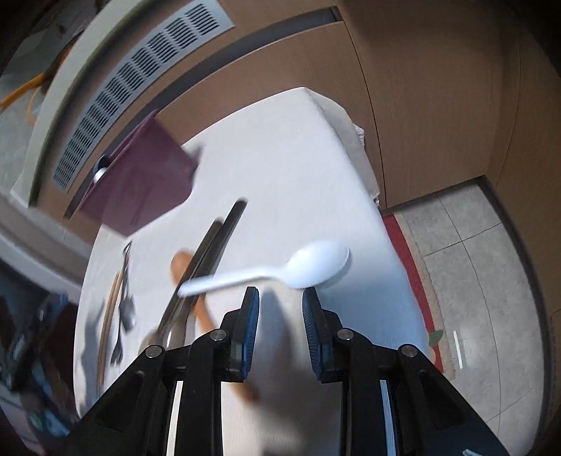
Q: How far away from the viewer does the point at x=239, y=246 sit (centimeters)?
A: 18 centimeters
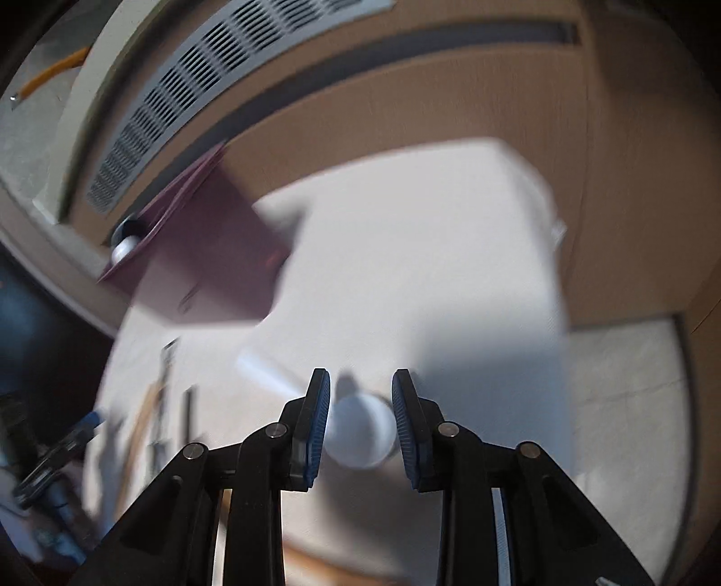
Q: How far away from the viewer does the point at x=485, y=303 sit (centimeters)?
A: 14 centimeters
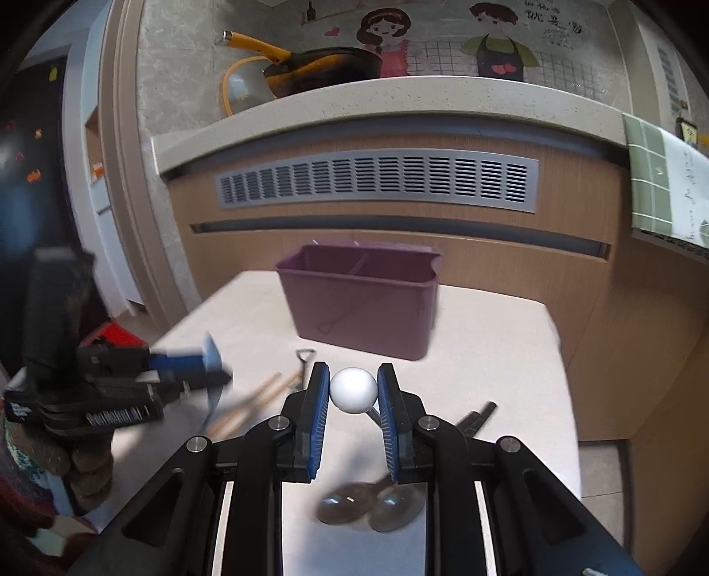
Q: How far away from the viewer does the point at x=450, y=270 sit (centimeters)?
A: 42 centimeters
